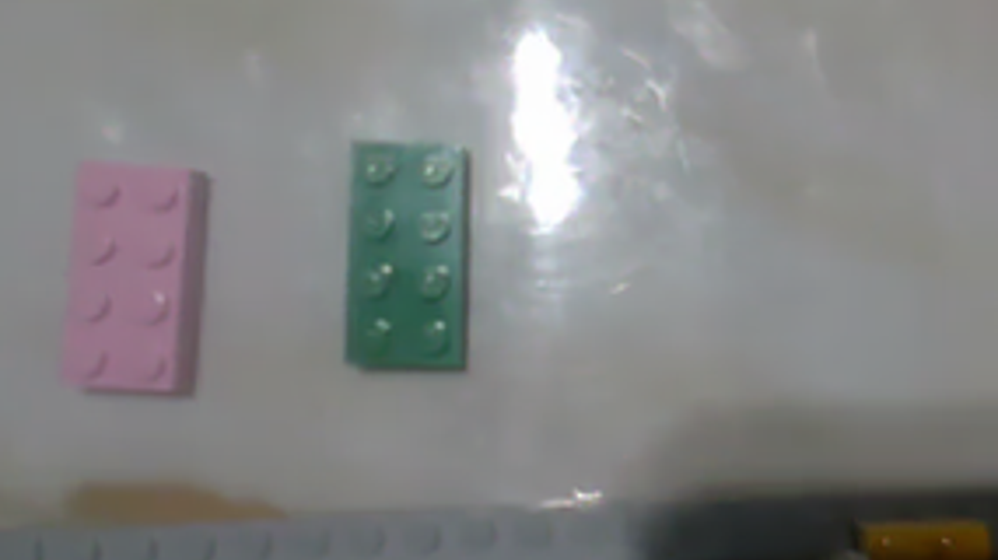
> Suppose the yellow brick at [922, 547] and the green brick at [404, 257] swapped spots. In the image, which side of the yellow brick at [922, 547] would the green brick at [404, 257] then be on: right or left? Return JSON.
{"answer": "right"}
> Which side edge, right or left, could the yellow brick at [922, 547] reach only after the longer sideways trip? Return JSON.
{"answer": "left"}
